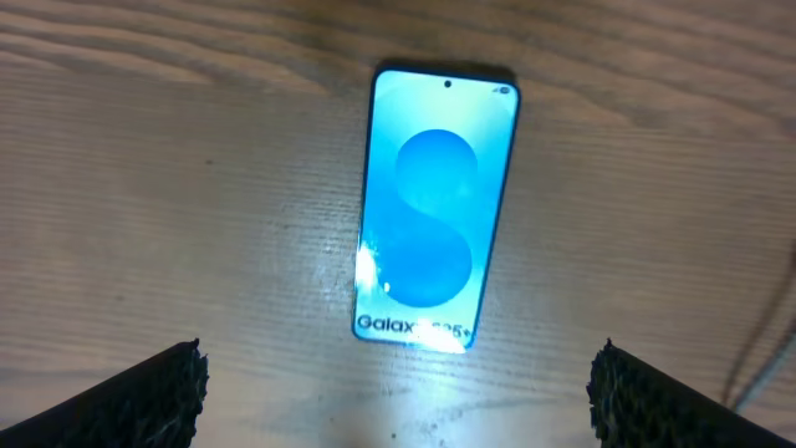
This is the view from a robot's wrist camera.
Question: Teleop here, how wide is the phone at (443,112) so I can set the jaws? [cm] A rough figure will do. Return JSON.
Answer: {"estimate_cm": 7}

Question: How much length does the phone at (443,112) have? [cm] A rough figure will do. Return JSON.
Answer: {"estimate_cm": 16}

